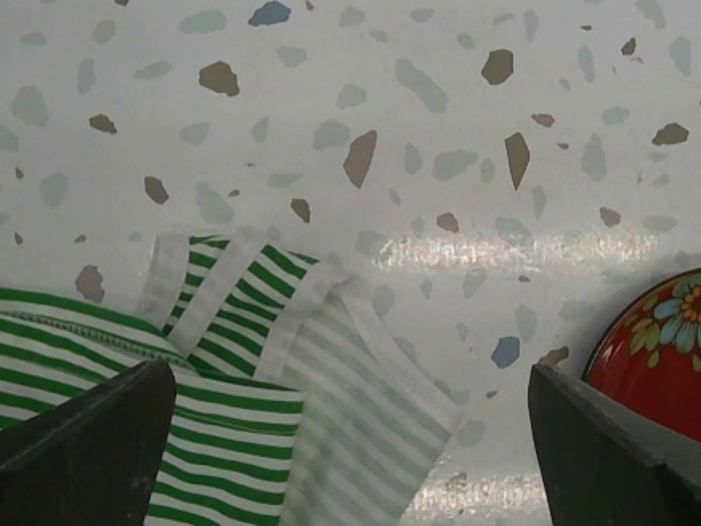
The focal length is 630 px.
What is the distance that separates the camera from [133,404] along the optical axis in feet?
0.414

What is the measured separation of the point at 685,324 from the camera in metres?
0.281

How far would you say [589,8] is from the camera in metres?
0.300

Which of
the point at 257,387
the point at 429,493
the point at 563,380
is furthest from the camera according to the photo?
the point at 429,493

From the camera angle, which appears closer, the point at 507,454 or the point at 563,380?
the point at 563,380

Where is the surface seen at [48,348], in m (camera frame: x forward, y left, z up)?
(0.265, 0.125, -0.036)

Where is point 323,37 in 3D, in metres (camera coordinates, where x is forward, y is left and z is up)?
(0.294, 0.012, 0.105)

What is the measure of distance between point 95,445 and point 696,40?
323 mm

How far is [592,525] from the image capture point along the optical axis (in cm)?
10.2

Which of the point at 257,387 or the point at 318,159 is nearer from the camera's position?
the point at 257,387

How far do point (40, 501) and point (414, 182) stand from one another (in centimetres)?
22.4

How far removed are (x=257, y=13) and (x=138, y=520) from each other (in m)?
0.236

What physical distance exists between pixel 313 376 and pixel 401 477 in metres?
0.058

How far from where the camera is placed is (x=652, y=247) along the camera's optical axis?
293 millimetres

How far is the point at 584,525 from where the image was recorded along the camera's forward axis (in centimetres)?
10.6

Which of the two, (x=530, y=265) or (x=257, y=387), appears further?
(x=530, y=265)

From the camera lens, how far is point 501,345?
286 millimetres

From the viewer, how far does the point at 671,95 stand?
11.76 inches

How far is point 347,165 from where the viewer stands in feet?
0.951

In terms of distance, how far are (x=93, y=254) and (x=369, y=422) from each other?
14.2cm

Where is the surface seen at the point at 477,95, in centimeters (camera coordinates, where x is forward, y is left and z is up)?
(29.5, -6.0, 7.9)

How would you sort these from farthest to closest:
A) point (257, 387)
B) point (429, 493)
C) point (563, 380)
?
point (429, 493) → point (257, 387) → point (563, 380)

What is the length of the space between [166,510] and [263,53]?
20.5 cm
